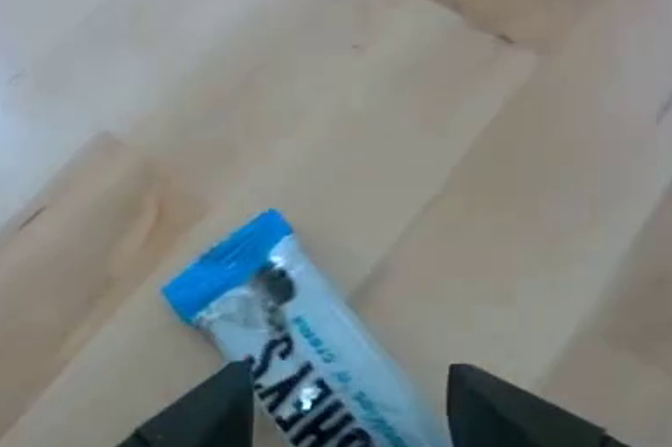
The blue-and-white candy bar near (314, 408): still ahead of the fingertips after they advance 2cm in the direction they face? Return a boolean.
False

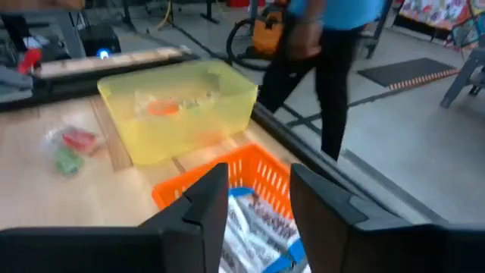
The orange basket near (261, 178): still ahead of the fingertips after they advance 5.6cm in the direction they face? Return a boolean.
True

